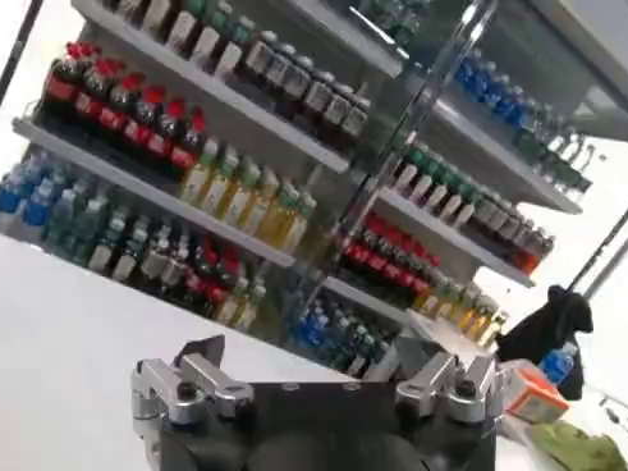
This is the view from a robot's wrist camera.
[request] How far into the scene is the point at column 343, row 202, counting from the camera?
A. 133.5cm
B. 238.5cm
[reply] A.
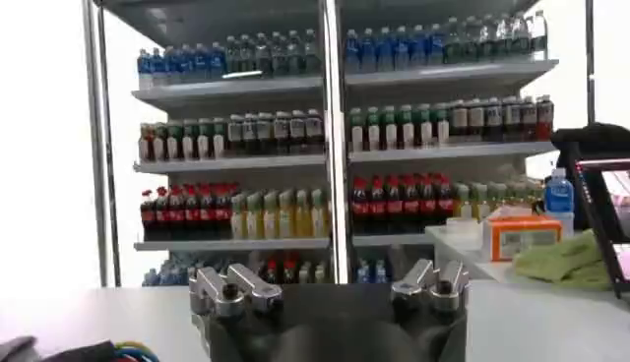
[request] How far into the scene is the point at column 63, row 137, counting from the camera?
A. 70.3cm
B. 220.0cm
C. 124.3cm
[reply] B.
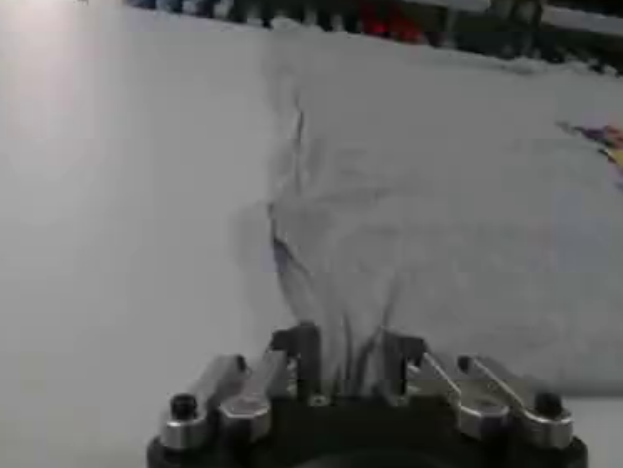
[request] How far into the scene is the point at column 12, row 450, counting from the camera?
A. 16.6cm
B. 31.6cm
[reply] A.
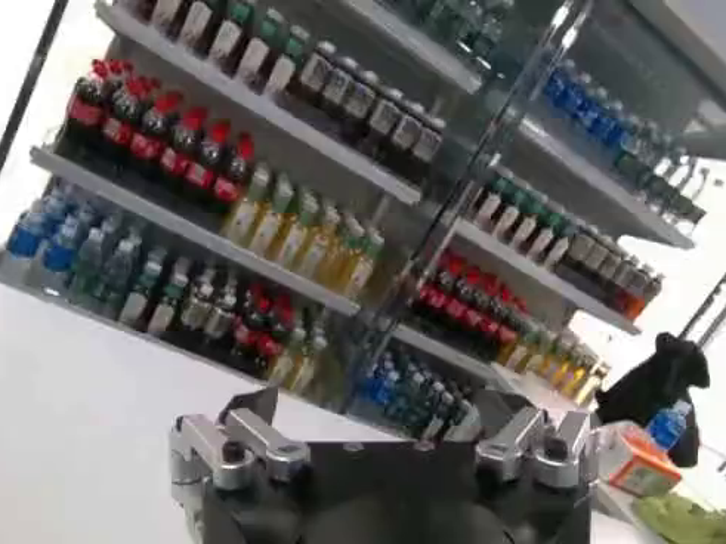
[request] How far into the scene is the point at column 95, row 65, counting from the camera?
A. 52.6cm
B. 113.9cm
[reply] B.
